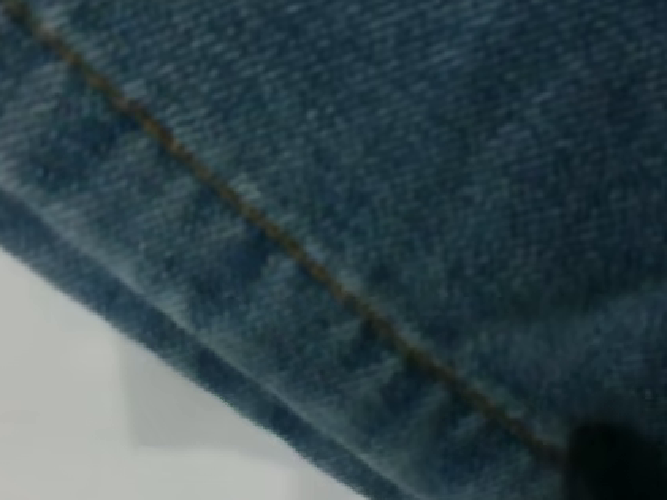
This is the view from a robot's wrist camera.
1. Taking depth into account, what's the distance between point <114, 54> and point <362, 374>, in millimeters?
44 millimeters
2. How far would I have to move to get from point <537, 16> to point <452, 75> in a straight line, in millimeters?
10 millimeters
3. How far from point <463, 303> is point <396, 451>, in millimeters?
21 millimeters
